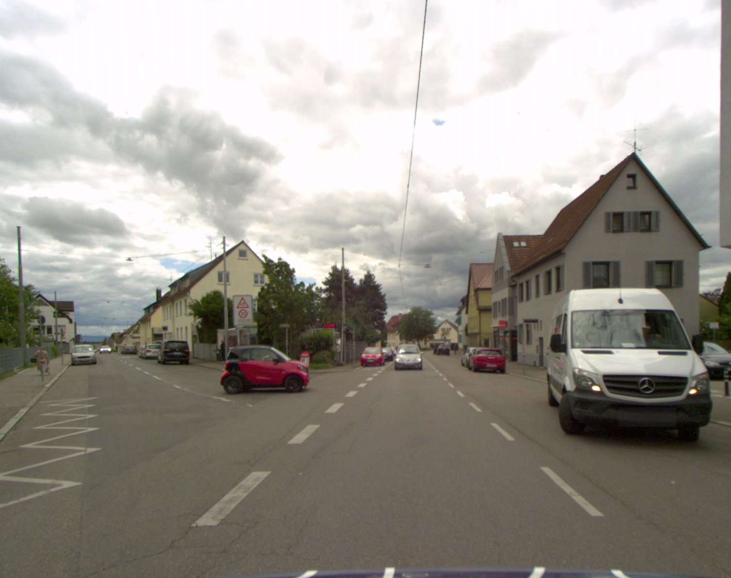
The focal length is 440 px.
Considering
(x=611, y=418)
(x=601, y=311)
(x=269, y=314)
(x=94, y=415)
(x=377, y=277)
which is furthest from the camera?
(x=377, y=277)

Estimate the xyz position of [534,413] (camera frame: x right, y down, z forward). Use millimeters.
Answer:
(3970, 2917, 9825)

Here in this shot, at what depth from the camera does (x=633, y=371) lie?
6.15m

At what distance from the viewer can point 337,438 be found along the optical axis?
7562mm

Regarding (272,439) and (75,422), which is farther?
(75,422)

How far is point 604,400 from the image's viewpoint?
6.00 meters

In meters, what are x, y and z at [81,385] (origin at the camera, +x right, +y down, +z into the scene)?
(-12.17, 4.22, 19.43)

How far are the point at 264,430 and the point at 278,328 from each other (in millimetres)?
20967

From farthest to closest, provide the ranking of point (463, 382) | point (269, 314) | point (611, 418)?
point (269, 314) → point (463, 382) → point (611, 418)

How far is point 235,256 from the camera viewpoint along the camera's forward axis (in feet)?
158

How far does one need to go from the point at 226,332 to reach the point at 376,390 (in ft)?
79.6

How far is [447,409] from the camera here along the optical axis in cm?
1059

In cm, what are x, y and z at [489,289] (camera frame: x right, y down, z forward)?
(1521, 11, 5351)

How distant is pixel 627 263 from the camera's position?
2339 cm

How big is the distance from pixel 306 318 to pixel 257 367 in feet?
51.8

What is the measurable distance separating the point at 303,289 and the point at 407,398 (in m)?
19.1

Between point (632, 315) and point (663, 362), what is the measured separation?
3.74ft

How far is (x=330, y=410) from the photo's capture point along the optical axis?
10.8 metres

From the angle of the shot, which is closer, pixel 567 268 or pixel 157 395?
pixel 157 395

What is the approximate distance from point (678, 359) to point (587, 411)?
1701mm

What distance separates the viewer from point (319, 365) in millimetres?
27859

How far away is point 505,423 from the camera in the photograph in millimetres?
8654

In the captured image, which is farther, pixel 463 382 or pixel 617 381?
pixel 463 382
